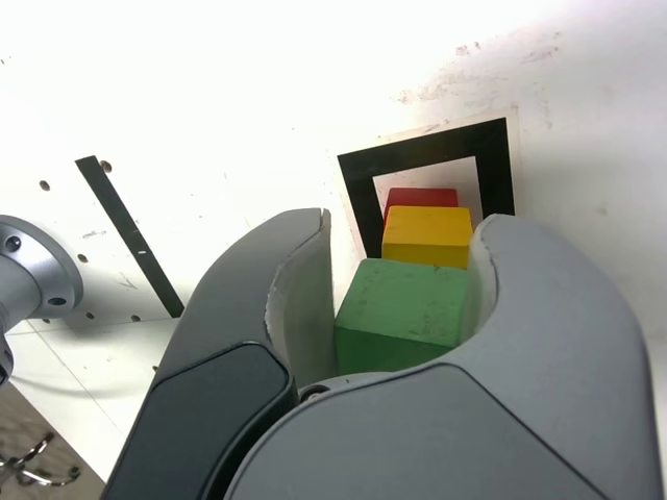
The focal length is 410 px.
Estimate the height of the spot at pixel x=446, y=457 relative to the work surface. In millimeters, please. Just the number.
208
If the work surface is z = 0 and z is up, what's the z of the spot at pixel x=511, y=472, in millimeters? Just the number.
209
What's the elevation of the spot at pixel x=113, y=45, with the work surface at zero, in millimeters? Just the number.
0
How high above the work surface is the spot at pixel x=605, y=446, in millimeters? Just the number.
203
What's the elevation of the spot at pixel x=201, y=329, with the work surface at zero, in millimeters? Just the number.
187
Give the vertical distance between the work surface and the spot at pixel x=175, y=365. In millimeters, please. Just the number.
196
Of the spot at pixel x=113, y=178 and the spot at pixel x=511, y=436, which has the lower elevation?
spot at pixel x=113, y=178
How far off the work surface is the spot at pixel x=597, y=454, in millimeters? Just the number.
205
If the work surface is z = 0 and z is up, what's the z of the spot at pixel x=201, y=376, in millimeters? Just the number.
198
